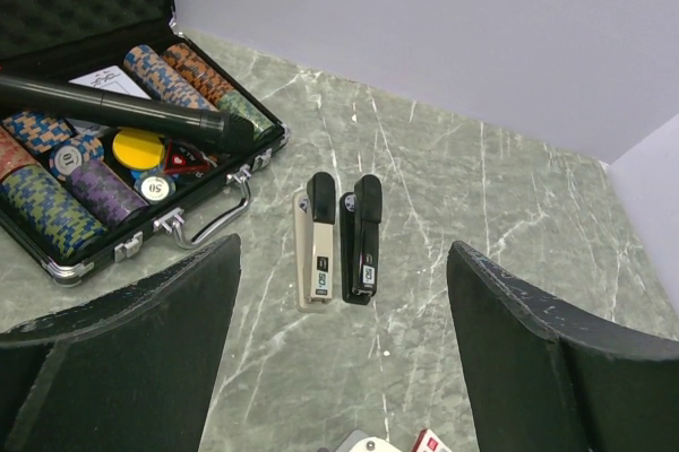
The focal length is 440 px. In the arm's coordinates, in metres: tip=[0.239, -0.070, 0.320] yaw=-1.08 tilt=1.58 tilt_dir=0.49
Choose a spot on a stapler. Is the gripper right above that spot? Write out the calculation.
Stapler: pixel (360, 206)
Spot straight below the gripper: (187, 430)
Gap right in the image ≈ 0.127 m
Gap up in the image ≈ 0.244 m
Image right, in the arm's axes = (cos(yaw), sin(yaw)) = (cos(-1.08), sin(-1.08)) = (0.471, -0.882)
Image up, in the arm's axes = (-sin(yaw), cos(yaw)) = (0.882, 0.471)
Move = gap right * image right + gap up * image up = 0.127 * (0.471, -0.882) + 0.244 * (0.882, 0.471) = (0.275, 0.003) m
Target = tip + move = (0.239, -0.070) + (0.275, 0.003) = (0.514, -0.067) m
Distance to move = sqrt(0.275^2 + 0.003^2) = 0.275 m
Lined up (within 0.02 m)? 0.275 >= 0.02, so no
